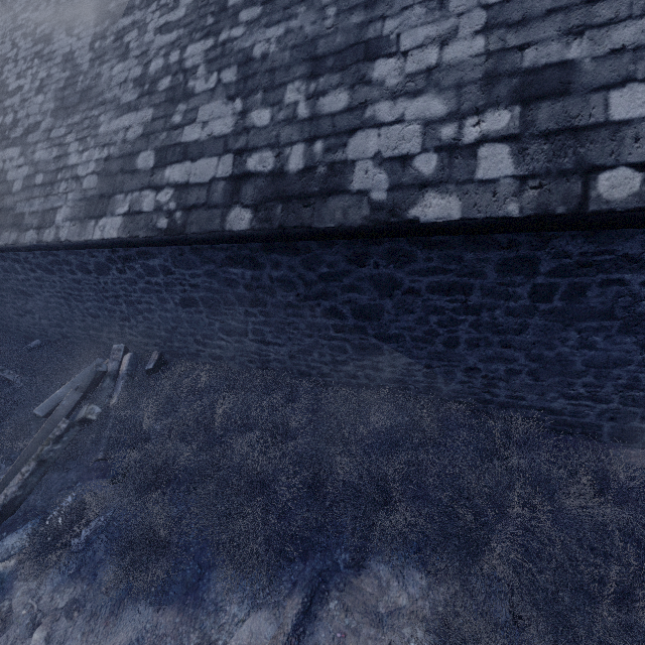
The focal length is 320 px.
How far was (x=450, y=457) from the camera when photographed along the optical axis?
3648 mm

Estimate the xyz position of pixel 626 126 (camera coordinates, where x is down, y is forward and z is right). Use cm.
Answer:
(-136, 224, 211)

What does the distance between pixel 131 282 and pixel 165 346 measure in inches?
56.6

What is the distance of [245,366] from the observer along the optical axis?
5539 mm

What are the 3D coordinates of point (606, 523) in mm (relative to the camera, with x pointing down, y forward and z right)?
(1766, 2832, 2491)

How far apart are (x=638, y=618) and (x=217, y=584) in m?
3.66

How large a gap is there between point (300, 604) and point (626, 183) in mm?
4412

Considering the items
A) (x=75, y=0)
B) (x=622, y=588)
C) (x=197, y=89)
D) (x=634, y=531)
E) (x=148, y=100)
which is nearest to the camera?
(x=622, y=588)

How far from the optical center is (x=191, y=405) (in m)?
5.38

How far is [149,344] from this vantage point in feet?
20.6

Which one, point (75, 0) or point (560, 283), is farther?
point (75, 0)

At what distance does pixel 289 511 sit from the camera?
12.0 feet

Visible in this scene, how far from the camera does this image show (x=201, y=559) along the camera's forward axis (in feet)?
12.0

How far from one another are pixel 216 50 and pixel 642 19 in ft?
13.8

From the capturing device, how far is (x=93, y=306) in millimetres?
6156

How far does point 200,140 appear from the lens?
12.9 feet

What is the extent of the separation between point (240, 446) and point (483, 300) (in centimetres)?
343

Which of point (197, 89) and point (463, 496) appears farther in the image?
point (197, 89)

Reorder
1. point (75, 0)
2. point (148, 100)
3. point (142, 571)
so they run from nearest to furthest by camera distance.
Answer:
1. point (142, 571)
2. point (148, 100)
3. point (75, 0)

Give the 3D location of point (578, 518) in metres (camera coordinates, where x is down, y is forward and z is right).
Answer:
(1.80, 2.96, 2.35)

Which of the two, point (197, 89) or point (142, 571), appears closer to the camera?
point (142, 571)

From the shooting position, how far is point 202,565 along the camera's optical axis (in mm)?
3602

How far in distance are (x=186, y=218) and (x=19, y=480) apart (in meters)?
4.46
